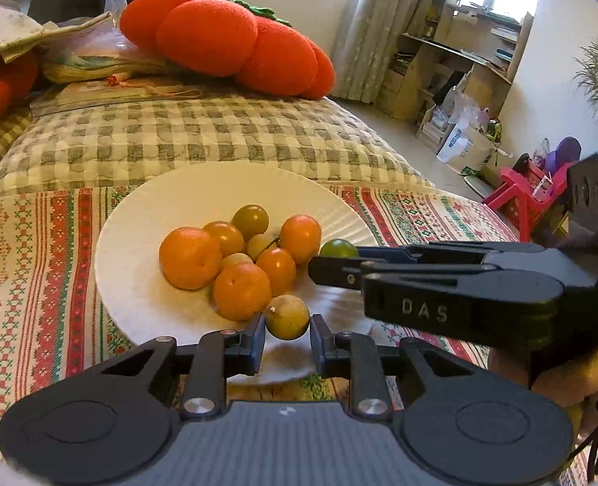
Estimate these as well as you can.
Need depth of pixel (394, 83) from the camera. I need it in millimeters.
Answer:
about 1967 millimeters
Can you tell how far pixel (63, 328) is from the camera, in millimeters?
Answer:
about 157 millimeters
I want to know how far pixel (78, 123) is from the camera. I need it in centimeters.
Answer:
about 23.2 centimeters
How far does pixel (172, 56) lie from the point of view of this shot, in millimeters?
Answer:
about 287 millimeters
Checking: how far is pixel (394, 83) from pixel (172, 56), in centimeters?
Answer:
about 215.8 centimeters
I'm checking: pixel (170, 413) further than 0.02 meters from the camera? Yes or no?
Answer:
yes
